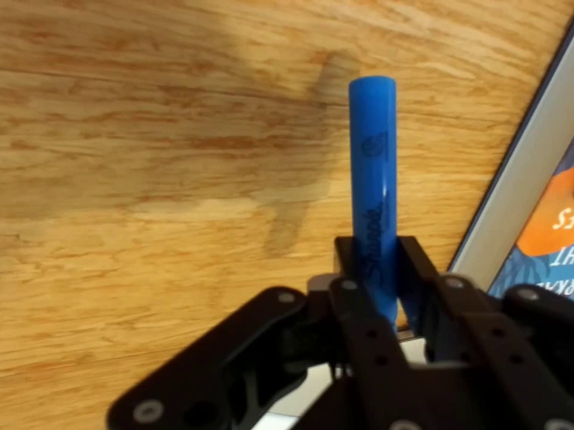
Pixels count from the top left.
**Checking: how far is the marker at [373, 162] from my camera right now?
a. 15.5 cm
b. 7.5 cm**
a

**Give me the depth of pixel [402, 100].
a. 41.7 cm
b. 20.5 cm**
b

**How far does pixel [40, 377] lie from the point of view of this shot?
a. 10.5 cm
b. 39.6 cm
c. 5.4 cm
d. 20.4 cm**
d

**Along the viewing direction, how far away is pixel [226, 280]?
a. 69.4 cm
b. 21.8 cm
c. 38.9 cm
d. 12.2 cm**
b

